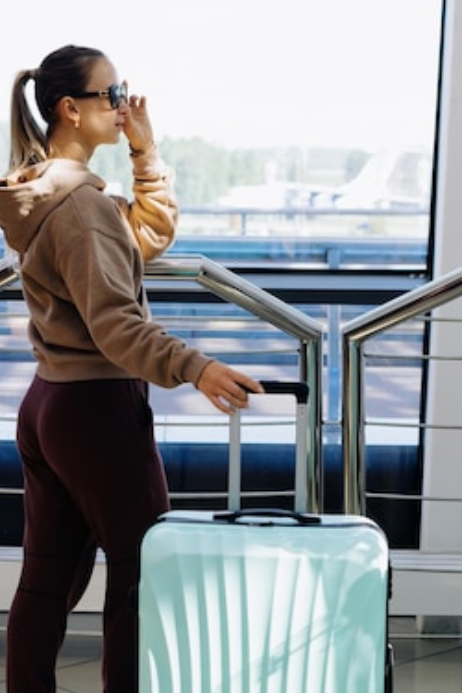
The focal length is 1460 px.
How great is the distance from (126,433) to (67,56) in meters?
0.69

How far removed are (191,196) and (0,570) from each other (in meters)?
1.15

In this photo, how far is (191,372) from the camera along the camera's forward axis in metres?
2.42

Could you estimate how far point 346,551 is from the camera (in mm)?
2292

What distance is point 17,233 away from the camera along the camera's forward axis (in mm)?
2590

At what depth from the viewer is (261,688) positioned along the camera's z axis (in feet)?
7.61

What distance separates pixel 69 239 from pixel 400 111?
5.66 ft

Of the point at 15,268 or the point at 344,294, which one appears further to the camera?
the point at 344,294

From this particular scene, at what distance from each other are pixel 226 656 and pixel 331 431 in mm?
2134

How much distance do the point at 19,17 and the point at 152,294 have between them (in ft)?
2.72

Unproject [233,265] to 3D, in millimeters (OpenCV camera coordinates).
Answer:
(8, -226, 4076)

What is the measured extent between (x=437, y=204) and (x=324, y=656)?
1.94m

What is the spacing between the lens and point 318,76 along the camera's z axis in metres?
4.00

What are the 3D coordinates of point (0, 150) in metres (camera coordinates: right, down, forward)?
(-0.63, -0.53, 4.01)

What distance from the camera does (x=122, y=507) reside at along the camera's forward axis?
267 centimetres

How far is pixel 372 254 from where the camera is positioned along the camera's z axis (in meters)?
4.08

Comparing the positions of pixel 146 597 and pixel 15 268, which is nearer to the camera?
pixel 146 597

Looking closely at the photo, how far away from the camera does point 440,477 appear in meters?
3.98

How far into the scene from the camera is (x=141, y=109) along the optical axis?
282 centimetres

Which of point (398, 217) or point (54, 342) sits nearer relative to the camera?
point (54, 342)

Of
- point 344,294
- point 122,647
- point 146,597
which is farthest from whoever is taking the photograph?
point 344,294

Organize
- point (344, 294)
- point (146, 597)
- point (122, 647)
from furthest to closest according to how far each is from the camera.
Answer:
1. point (344, 294)
2. point (122, 647)
3. point (146, 597)

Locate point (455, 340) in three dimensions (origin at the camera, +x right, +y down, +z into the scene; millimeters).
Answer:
(600, -14, 3915)
